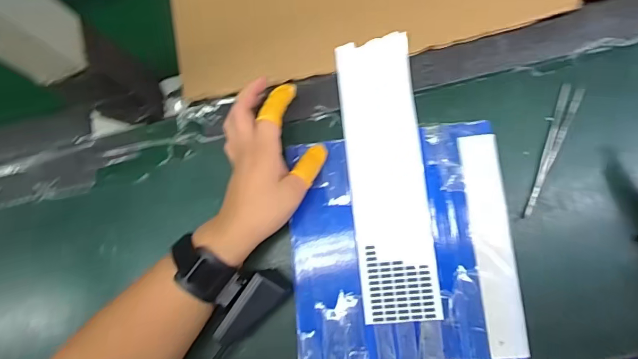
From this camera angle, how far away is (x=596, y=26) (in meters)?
0.38

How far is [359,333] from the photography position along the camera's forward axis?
357mm

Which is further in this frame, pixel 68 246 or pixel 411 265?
pixel 68 246

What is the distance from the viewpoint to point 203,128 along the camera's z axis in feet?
1.36

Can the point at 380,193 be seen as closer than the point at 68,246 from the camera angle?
Yes

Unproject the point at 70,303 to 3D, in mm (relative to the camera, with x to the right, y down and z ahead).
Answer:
(-246, 123, 407)

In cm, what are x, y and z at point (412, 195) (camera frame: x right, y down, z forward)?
(8.4, 1.4, 36.8)

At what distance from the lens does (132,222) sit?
16.16 inches

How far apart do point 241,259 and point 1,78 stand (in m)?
0.31

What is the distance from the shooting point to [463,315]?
1.143 ft

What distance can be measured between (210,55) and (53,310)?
0.30 m

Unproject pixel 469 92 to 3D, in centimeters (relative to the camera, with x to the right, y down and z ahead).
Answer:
(14.1, -8.1, 38.4)

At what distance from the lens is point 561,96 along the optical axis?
14.64 inches

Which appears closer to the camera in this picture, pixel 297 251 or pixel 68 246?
pixel 297 251

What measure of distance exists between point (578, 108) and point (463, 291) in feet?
0.63

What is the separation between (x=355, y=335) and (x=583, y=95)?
0.29m

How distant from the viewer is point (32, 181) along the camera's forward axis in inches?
17.09

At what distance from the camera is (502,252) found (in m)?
0.35

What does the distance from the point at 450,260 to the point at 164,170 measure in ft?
0.94

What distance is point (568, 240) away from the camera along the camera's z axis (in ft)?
1.18

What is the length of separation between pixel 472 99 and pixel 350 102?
0.374ft
